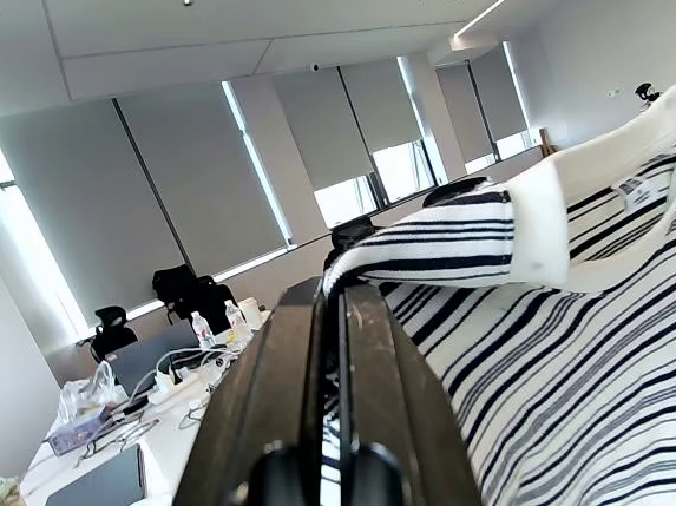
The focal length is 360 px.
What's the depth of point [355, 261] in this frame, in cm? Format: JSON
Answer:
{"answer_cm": 9.6}
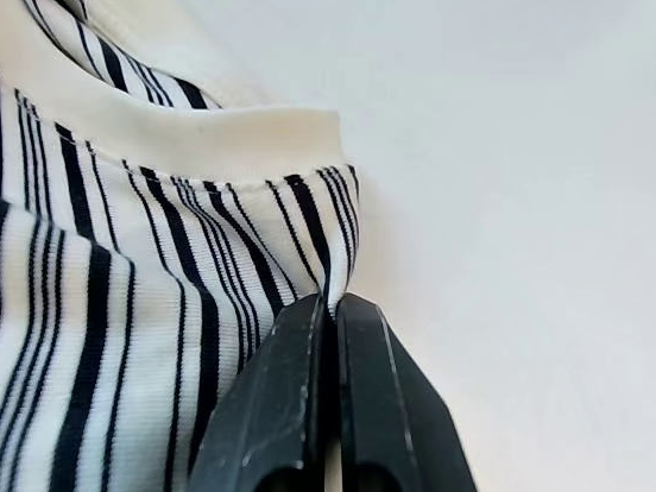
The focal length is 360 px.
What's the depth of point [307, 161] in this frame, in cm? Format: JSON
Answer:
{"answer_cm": 11.1}
